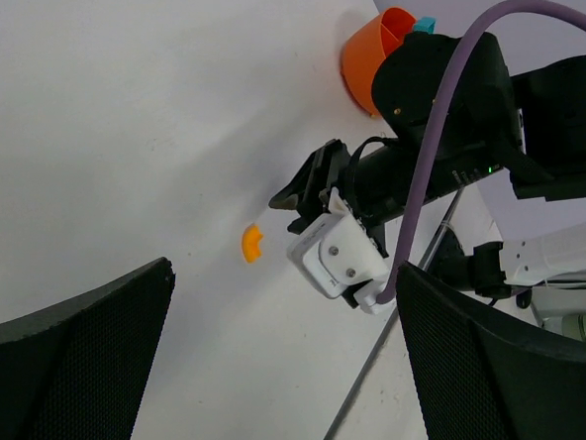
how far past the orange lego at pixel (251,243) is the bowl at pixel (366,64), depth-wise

The distance from the camera to the bowl at pixel (366,64) exceeds that to the orange lego at pixel (251,243) by 13.0 cm.

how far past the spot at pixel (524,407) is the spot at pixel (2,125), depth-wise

The distance from the camera to the spot at pixel (2,125) exceeds that to the spot at pixel (524,407) by 23.9 cm.

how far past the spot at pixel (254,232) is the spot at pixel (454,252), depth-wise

The distance from the camera to the spot at pixel (454,252) exceeds that to the spot at pixel (254,232) by 30.2 cm.

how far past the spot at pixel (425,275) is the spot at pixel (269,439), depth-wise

The distance from the camera to the spot at pixel (269,439) exceeds that to the spot at pixel (425,275) by 28.9 cm.

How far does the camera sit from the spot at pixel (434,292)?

In camera coordinates, the spot at pixel (434,292) has a depth of 10.7 cm.

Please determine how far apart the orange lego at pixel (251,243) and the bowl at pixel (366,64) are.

distance from the orange lego at pixel (251,243) to the bowl at pixel (366,64) is roughly 32.4 cm

